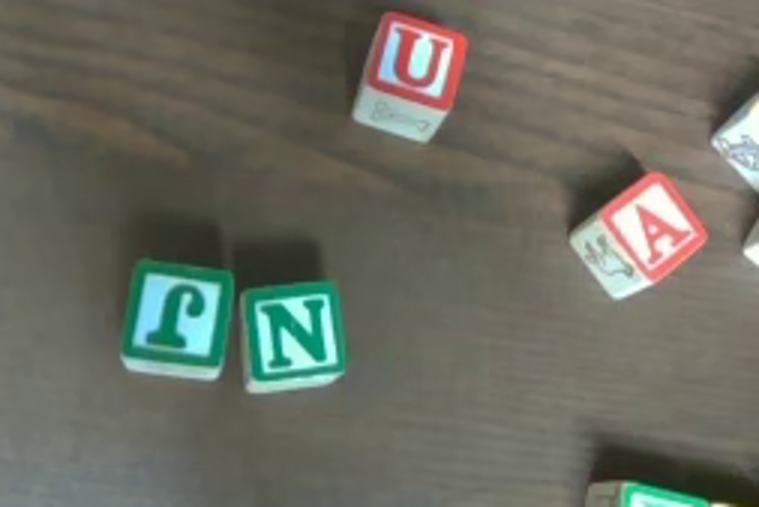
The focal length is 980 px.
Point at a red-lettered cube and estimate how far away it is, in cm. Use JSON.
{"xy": [643, 232], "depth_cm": 33.1}
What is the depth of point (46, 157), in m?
0.33
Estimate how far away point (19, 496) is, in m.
0.30
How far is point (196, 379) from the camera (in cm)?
31.8
